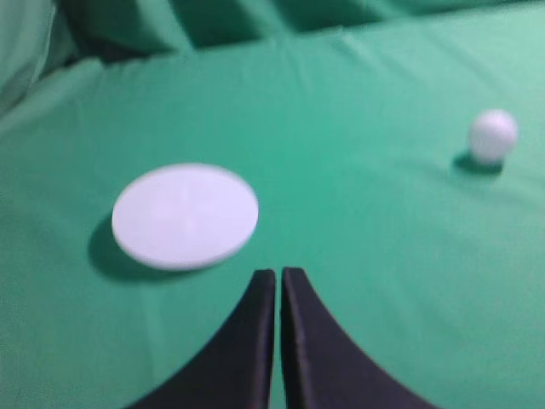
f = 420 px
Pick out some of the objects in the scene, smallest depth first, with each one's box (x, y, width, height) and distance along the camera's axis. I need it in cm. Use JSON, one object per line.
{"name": "white plate", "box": [112, 164, 146, 106], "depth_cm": 34.4}
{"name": "white ball", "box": [469, 110, 50, 54], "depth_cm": 35.5}

